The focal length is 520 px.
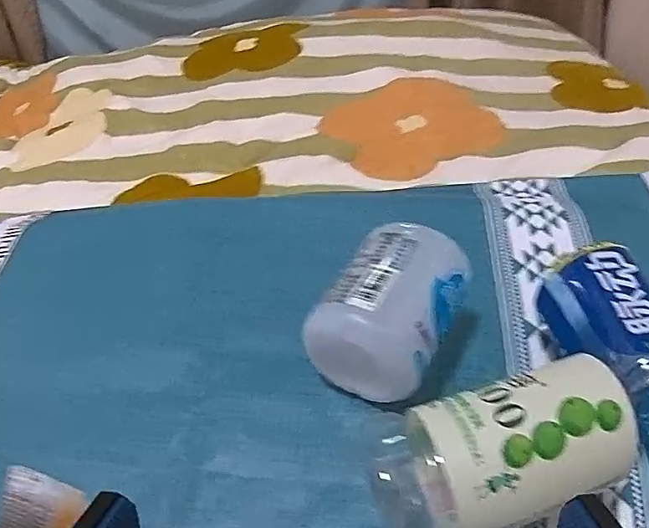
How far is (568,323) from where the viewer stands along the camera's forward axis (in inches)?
8.81

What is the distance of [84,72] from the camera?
1.076 m

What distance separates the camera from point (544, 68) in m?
0.892

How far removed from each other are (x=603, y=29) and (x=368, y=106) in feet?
2.770

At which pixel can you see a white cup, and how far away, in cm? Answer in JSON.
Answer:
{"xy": [384, 320], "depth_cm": 21.8}

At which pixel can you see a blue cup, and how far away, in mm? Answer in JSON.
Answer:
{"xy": [626, 329], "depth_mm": 196}

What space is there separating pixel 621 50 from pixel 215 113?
1005mm

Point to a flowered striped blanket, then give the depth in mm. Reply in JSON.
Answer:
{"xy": [258, 111], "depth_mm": 851}

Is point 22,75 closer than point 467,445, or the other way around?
point 467,445

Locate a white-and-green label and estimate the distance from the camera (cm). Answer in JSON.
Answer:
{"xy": [509, 463], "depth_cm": 16.4}

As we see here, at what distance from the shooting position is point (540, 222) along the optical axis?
0.333m

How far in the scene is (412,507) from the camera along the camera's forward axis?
0.209 meters

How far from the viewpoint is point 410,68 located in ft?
2.946

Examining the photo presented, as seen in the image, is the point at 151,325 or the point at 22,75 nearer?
the point at 151,325

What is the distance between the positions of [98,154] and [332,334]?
783mm

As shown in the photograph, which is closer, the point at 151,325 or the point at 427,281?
the point at 427,281

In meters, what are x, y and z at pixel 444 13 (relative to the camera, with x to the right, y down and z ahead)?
(0.273, -0.607, 1.101)

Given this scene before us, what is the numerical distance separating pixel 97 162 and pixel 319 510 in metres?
0.792

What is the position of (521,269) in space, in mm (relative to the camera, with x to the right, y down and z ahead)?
(122, 1, 305)

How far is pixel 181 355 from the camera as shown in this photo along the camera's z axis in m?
0.290

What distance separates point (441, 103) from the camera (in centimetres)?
80.7
